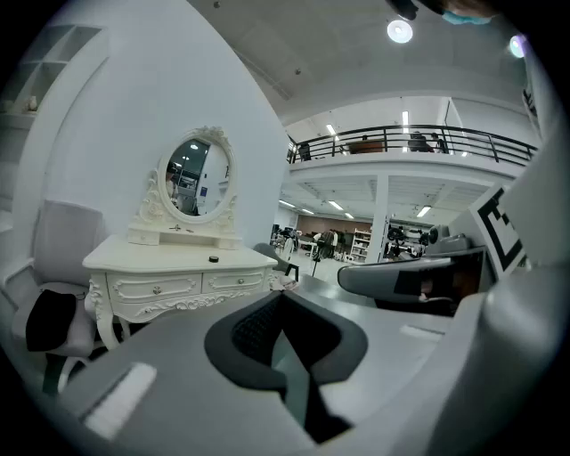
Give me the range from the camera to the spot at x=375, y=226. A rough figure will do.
Close to 2.3 meters.
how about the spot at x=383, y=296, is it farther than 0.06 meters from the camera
yes
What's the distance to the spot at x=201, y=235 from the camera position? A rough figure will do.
0.8 meters.
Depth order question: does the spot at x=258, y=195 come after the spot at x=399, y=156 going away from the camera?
no
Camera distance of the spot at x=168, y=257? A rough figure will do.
It's roughly 0.5 meters from the lens.
